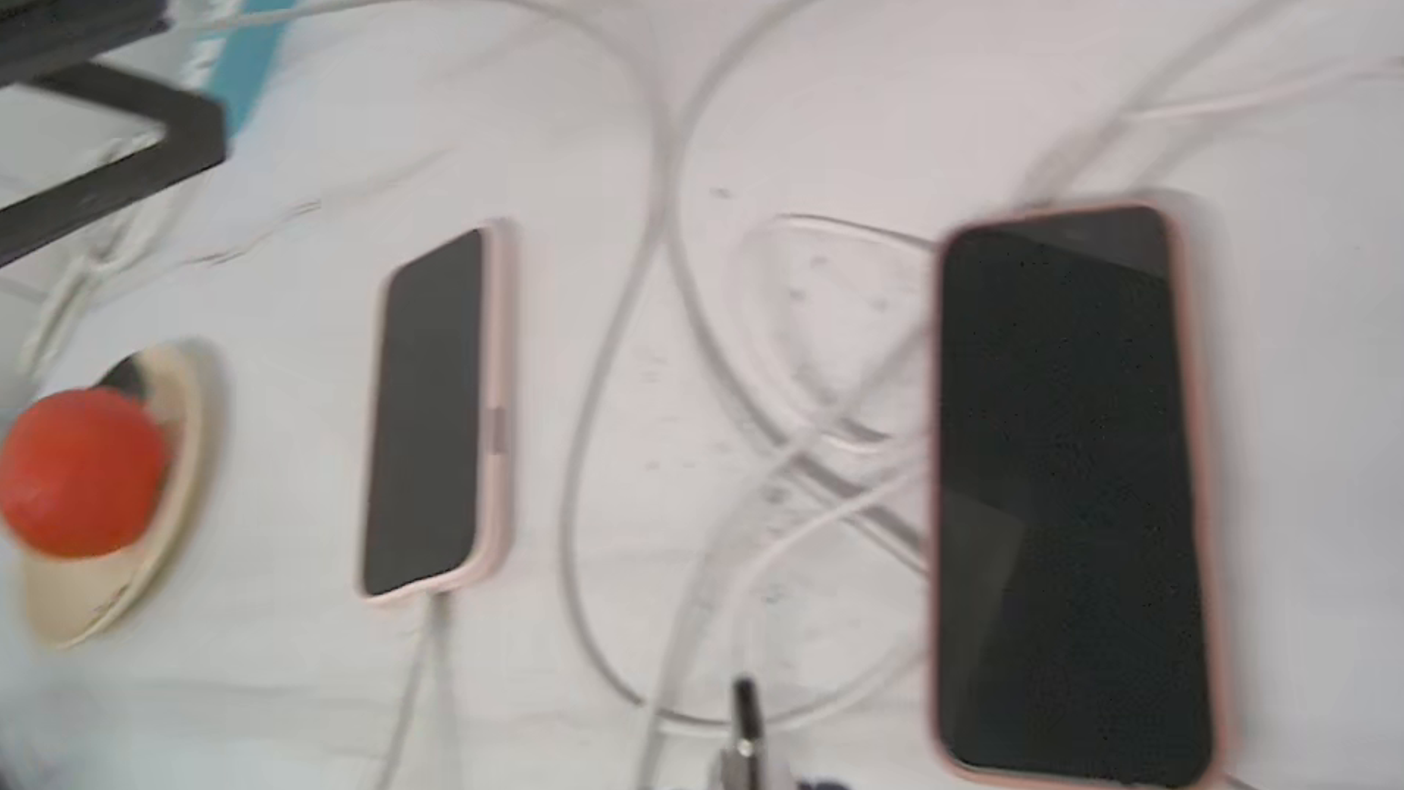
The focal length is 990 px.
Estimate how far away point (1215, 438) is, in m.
0.273
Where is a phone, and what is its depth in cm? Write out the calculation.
Position in the image: (1069, 539)
Edges: (934, 499), (1202, 499)
Size in pixels = 1202 − 934 = 268 px
Physical size ≈ 7.2 cm
Distance from the camera = focal length × physical size / size in pixels = 990 × 7.2 / 268 = 26.6 cm
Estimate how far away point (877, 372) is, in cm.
33.4
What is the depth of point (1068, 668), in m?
0.257
